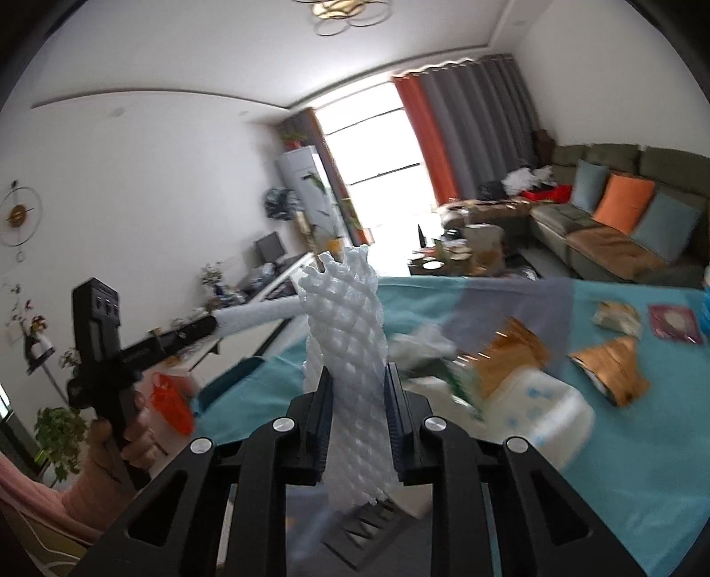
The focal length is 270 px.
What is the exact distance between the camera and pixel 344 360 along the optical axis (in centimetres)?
11.3

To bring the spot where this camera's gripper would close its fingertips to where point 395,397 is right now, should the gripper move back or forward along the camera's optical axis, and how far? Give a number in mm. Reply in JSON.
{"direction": "back", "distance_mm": 36}

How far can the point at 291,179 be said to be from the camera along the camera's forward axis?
3.25 meters

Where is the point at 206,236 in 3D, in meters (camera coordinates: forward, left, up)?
(2.148, 1.381, 0.646)

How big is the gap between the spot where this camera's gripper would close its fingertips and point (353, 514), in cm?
13.5

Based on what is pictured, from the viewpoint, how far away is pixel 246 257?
260.3cm

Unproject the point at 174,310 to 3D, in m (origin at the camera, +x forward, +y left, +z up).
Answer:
(1.771, 1.420, -0.020)

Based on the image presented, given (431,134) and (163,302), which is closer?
(163,302)

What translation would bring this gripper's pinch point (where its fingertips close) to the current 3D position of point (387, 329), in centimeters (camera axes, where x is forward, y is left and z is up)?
(26.0, -4.0, 0.6)

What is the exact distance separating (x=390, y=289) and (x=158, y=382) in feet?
5.83

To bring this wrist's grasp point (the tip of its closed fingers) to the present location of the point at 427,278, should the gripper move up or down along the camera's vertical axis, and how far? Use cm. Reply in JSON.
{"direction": "up", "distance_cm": 8.8}

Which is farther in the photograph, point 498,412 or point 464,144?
point 464,144

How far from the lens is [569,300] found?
276 mm

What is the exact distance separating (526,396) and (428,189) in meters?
3.97

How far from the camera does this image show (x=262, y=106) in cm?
252.9

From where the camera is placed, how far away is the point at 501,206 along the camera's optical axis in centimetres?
203.9

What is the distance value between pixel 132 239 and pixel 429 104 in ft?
11.88

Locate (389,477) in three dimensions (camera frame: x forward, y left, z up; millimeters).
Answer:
(116, -16, -84)

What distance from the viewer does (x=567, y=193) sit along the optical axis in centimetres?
169.2

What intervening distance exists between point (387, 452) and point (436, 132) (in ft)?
12.36

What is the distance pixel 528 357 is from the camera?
222 millimetres

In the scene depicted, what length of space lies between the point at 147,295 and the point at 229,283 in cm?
85.9

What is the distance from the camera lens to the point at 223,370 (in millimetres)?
1725

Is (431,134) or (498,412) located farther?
(431,134)

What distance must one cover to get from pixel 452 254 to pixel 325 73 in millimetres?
2961

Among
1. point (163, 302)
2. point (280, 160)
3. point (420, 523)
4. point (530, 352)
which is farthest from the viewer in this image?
point (280, 160)

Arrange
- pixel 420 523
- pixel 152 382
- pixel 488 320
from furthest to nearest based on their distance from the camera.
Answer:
1. pixel 152 382
2. pixel 488 320
3. pixel 420 523
